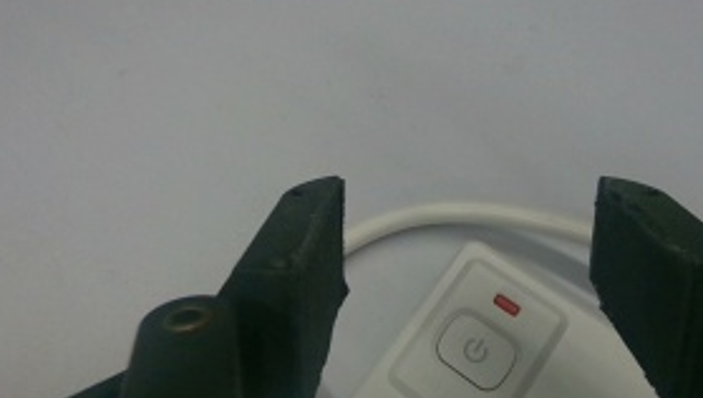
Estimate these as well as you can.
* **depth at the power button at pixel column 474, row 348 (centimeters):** 12.8
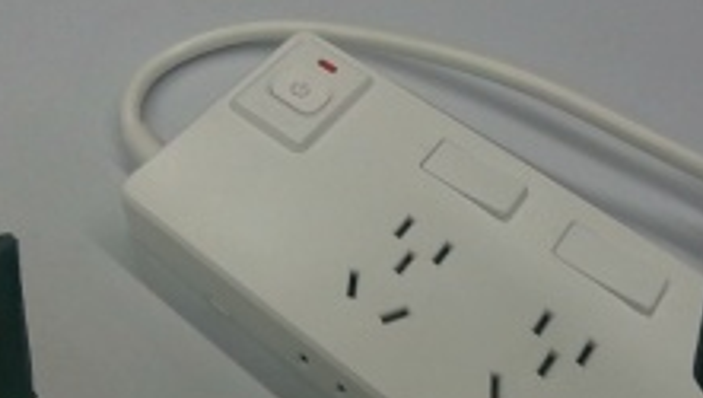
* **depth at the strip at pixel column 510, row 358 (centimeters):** 17.8
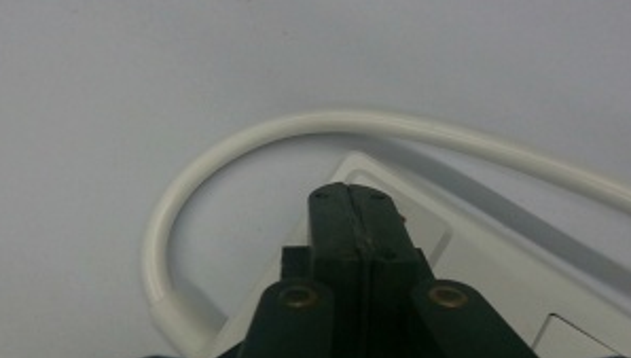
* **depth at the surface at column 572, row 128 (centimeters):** 14.3
